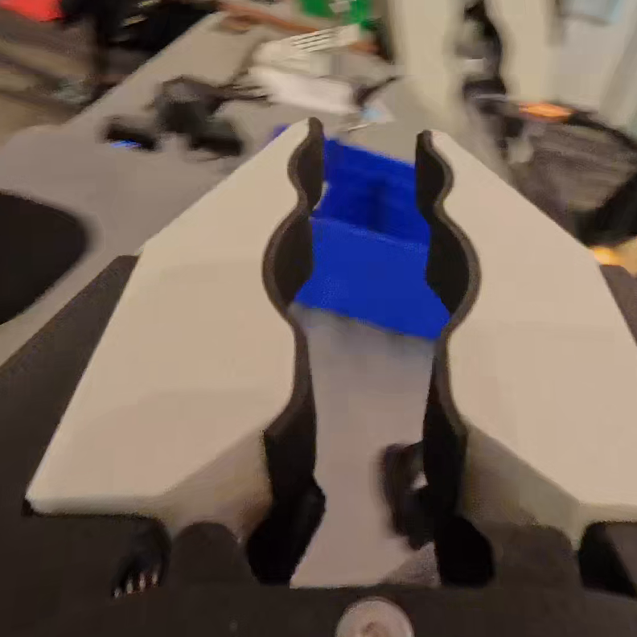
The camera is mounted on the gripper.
**Question:** How far into the scene is pixel column 396, row 260, counting from the camera? Answer in mm.
**Answer:** 578 mm.

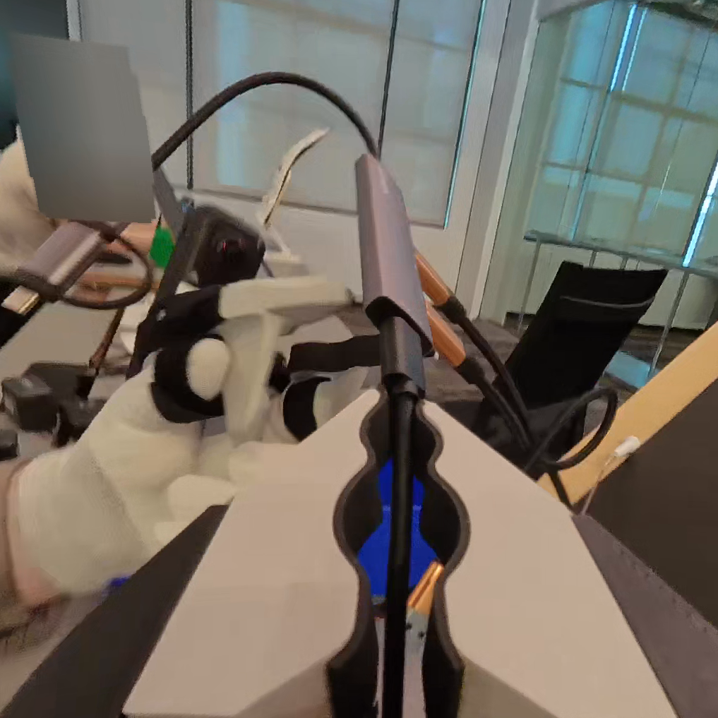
**Question:** How far into the scene is the thin black lead at pixel column 396, row 588, counting from the camera? Answer in mm.
**Answer:** 122 mm.

